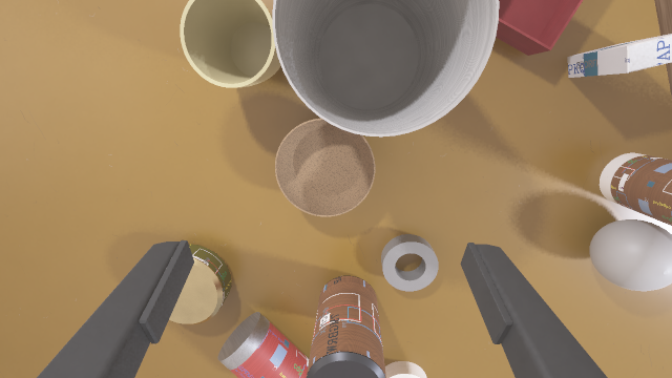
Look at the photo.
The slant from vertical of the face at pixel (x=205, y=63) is 4 deg.
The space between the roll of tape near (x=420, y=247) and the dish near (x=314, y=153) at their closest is 0.06 m.
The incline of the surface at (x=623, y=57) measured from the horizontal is 88 deg.
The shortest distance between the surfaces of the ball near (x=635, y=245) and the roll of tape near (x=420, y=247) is 0.15 m.
